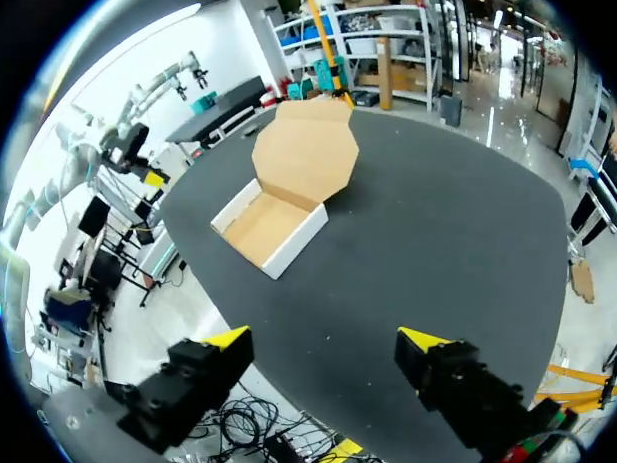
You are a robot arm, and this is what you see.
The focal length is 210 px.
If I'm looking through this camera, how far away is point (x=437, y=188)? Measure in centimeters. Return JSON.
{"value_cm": 34.5}
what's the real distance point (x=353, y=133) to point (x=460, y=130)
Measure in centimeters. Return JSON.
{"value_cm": 200.0}
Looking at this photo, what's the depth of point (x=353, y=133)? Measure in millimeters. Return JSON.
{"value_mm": 534}
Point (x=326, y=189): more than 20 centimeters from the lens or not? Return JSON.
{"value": true}
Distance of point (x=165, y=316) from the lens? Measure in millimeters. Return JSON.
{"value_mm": 1347}
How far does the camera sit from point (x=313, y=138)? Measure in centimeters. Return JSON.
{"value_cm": 34.6}
